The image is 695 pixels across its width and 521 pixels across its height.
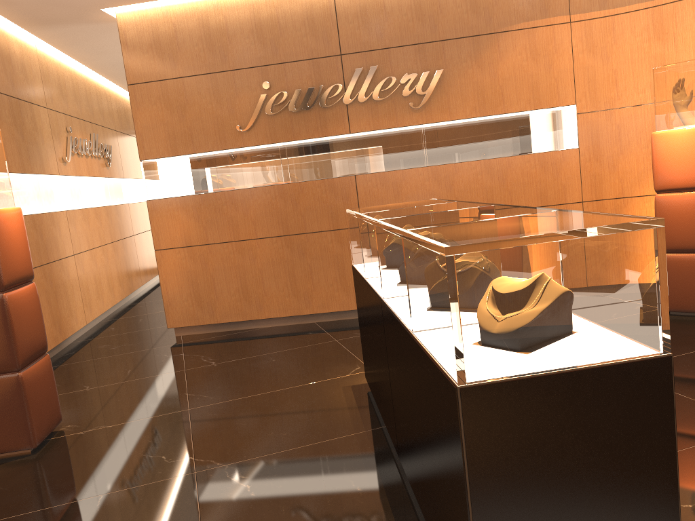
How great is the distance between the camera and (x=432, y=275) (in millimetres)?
1716

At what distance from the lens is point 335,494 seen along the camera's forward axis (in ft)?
9.09

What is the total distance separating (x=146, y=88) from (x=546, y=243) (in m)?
5.32

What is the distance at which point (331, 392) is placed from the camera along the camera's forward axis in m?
4.11

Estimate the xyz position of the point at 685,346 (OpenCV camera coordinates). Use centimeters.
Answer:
(235, 60, 417)

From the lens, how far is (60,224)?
666cm

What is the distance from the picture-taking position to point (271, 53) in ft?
19.1

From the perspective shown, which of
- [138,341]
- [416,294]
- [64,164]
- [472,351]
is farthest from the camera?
[64,164]

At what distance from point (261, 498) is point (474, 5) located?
15.5 ft

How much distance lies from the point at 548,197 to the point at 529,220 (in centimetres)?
411

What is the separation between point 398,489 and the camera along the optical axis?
275 cm

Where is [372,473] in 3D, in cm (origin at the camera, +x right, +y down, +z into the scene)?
(12, 104, 292)

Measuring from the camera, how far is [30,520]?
2871mm

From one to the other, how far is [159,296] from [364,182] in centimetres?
461

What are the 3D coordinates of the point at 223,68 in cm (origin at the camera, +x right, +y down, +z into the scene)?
(-121, -188, 587)

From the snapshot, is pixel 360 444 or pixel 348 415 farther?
pixel 348 415

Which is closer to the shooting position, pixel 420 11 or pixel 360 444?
pixel 360 444

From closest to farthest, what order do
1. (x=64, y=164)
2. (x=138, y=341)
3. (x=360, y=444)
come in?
(x=360, y=444) < (x=138, y=341) < (x=64, y=164)

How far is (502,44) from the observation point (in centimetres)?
563

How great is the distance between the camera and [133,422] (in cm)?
400

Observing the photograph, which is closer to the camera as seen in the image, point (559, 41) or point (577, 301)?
point (577, 301)

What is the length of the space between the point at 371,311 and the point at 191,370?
239 cm

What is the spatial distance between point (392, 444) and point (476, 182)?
3.30 metres
